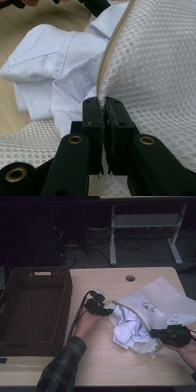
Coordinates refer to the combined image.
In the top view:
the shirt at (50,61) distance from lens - 14.6 cm.
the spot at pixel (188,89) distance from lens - 15.8 cm.
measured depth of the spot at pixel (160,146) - 6.5 cm.
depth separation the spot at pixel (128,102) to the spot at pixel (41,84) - 3.5 cm.
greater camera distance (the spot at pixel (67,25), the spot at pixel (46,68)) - The spot at pixel (67,25).
